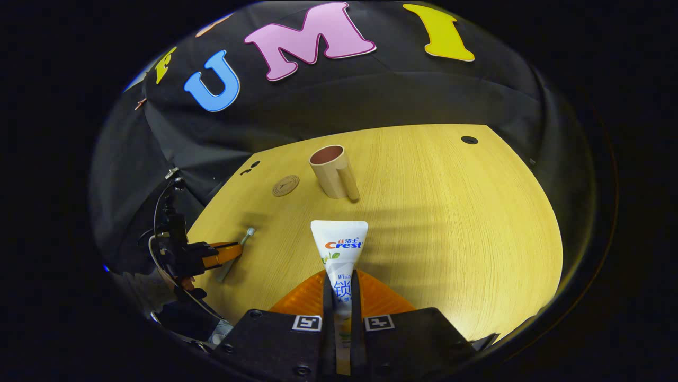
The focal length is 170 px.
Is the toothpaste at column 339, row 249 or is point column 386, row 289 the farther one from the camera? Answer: The toothpaste at column 339, row 249
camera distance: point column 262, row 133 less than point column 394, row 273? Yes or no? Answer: No
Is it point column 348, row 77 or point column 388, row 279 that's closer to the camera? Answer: Point column 388, row 279
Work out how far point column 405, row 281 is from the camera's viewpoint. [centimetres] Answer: 19.1 cm
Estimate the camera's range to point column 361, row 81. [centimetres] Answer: 39.9 cm
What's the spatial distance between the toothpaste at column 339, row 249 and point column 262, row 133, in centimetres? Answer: 72.9 cm
